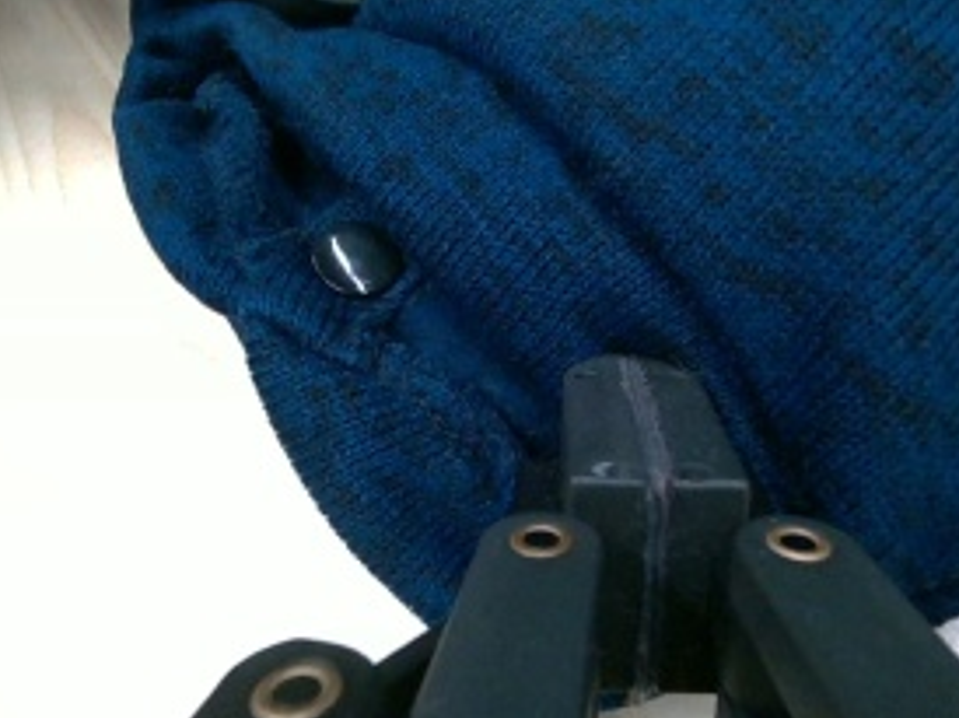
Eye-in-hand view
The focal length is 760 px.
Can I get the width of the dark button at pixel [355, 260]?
1.1 centimetres
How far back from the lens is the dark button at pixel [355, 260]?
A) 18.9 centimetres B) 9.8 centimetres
B
